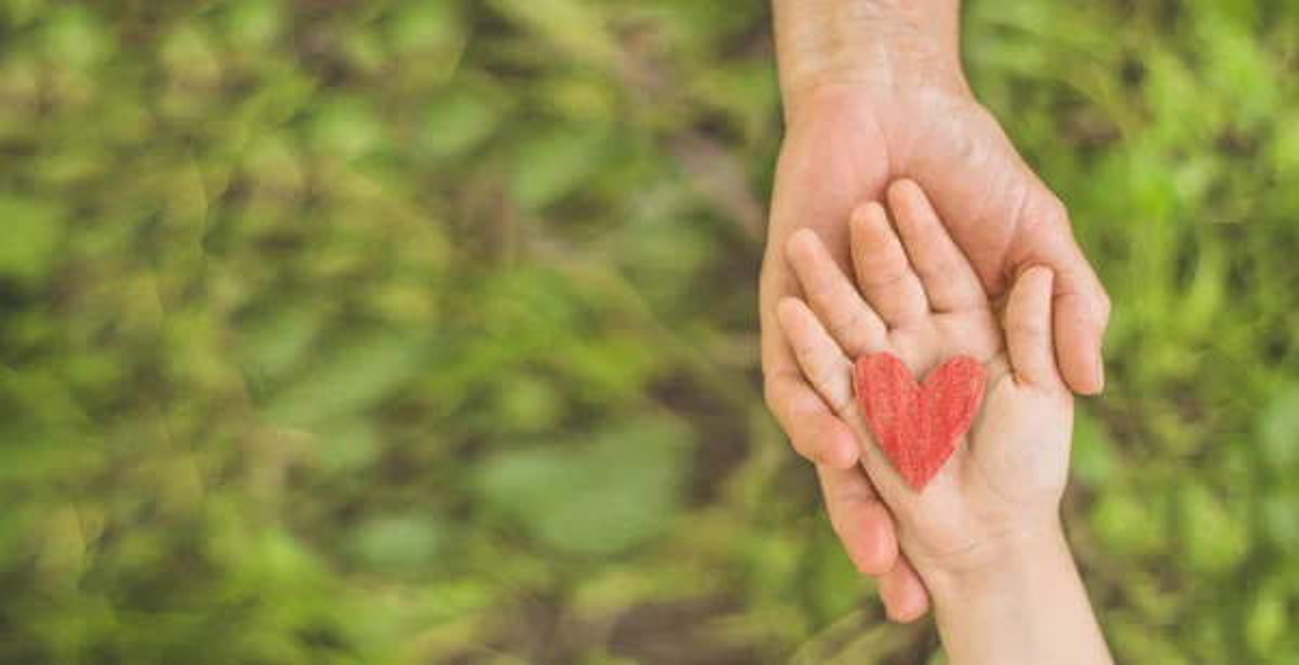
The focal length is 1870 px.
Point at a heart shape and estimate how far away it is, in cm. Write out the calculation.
Position in the image: (919, 410)
Edge pixels: (869, 354), (953, 449)
Apparent span = √((953 − 869)² + (449 − 354)²) = 127 px
True span ≈ 4.6 cm
Depth = focal length × true span ÷ apparent span = 1870 × 4.6 ÷ 127 = 67.7 cm
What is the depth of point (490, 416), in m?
0.788
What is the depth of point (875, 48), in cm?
76.5
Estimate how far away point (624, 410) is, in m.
0.783
